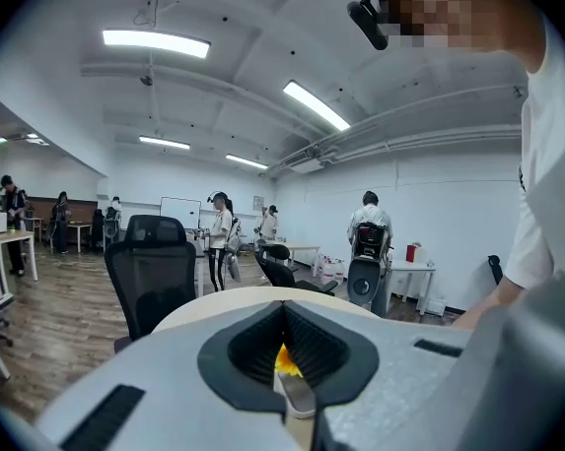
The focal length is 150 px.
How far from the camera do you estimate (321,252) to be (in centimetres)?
409.6

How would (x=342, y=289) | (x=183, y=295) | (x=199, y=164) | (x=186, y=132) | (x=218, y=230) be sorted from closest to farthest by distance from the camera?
1. (x=183, y=295)
2. (x=218, y=230)
3. (x=342, y=289)
4. (x=186, y=132)
5. (x=199, y=164)

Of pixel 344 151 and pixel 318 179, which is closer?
pixel 344 151

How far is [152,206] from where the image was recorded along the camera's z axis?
377.9 cm

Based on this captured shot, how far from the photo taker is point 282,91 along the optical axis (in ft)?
7.490

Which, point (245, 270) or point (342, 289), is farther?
point (245, 270)

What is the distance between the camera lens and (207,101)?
2.438 m

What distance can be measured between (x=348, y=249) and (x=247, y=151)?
4146mm

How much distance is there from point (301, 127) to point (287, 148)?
1.243 metres

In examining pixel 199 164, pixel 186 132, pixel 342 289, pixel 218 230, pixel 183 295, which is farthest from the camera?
pixel 199 164

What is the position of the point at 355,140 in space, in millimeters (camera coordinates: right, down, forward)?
(1830, -2143, 3247)

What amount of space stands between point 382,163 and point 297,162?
2190 mm

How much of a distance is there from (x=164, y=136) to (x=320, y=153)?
14.821 ft

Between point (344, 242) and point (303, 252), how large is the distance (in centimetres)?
151.0

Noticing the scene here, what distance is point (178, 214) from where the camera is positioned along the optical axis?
4.258 m

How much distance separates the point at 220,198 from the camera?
6.317 ft

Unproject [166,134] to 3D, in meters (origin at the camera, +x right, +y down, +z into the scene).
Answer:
(-3.311, -2.637, 3.222)

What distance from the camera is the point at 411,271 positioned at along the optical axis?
1660mm

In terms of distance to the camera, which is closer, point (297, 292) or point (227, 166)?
point (297, 292)

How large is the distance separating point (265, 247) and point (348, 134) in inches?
129.58

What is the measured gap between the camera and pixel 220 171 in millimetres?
4988

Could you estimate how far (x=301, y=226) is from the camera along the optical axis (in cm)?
485.4

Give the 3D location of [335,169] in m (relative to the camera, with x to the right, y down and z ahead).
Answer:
(1.493, -1.567, 3.927)
